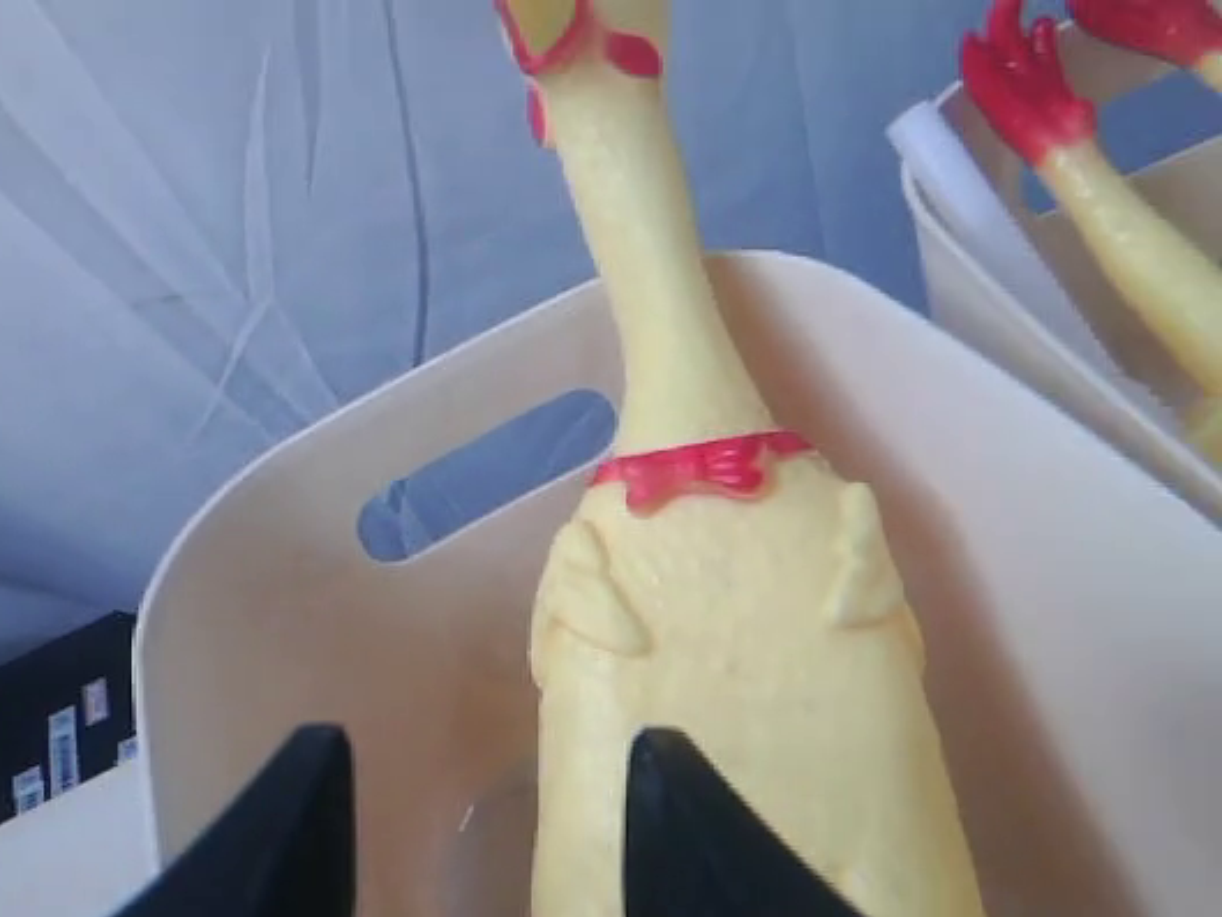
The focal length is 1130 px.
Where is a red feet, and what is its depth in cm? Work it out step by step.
Location: (1019, 91)
Endpoints: (976, 102), (1058, 61)
Apparent span = √((1058 − 976)² + (102 − 61)²) = 92 px
Actual span ≈ 2.1 cm
Depth = focal length × actual span ÷ apparent span = 1130 × 2.1 ÷ 92 = 25.8 cm
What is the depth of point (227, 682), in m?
0.252
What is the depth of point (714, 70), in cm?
48.1
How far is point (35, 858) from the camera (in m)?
0.404
